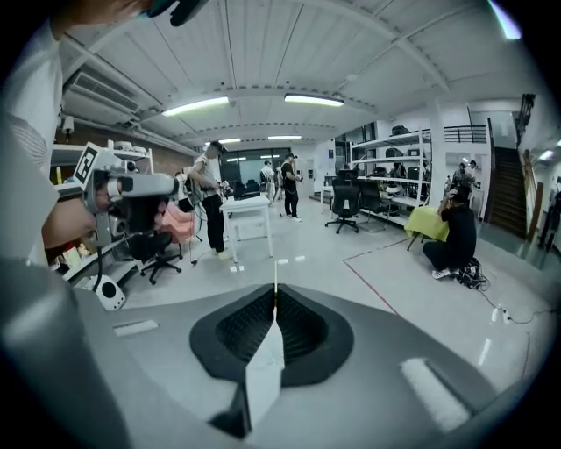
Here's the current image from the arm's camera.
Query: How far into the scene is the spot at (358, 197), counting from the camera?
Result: By my estimate, the spot at (358, 197) is 2.15 m from the camera.
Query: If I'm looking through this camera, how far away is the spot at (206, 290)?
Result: Looking through the camera, the spot at (206, 290) is about 1.18 m away.
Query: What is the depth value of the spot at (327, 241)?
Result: The spot at (327, 241) has a depth from the camera of 2.02 m.
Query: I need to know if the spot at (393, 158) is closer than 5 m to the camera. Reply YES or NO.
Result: YES
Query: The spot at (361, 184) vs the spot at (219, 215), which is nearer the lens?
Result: For the spot at (361, 184) versus the spot at (219, 215), closer to the camera is the spot at (219, 215).
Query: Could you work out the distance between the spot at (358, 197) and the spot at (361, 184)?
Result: The vector from the spot at (358, 197) to the spot at (361, 184) has a length of 0.24 m.
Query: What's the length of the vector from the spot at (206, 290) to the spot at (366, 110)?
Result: Going straight from the spot at (206, 290) to the spot at (366, 110) covers 4.71 m.
